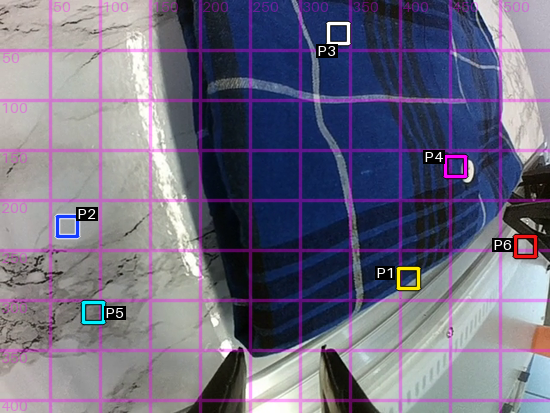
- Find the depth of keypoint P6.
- 33 cm
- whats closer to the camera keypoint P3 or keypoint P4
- keypoint P3
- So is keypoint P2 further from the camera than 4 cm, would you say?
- yes
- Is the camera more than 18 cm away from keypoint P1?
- no
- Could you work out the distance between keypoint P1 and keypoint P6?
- 38 cm
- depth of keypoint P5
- 9 cm
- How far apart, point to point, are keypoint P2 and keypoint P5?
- 3 cm
